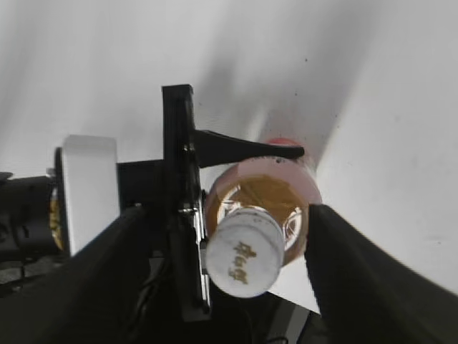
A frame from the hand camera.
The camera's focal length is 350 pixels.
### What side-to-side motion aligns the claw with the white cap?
0.6 centimetres to the right

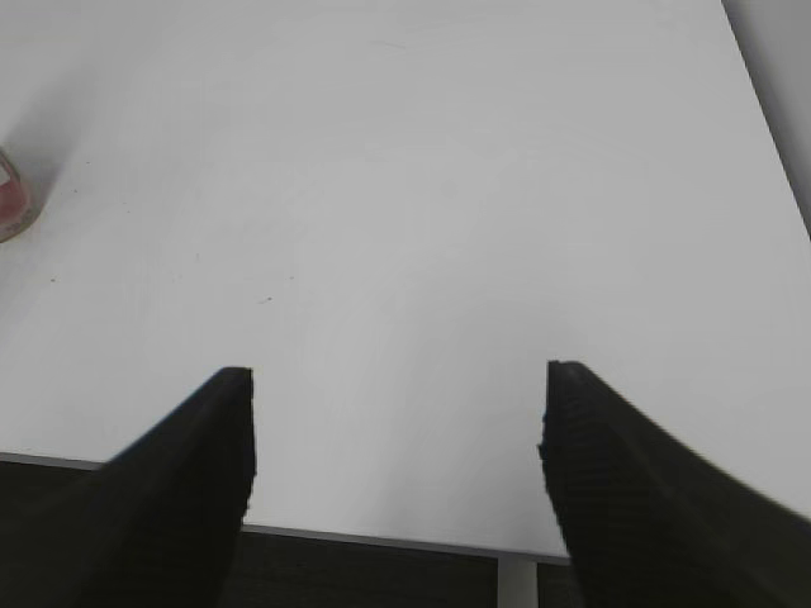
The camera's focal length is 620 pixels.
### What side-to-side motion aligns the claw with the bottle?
23.8 centimetres to the left

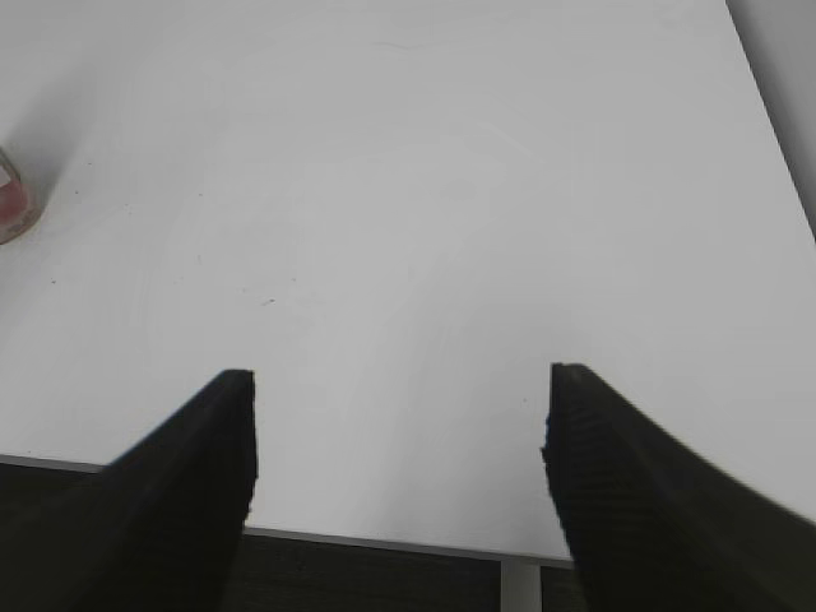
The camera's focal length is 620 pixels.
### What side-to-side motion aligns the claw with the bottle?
23.8 centimetres to the left

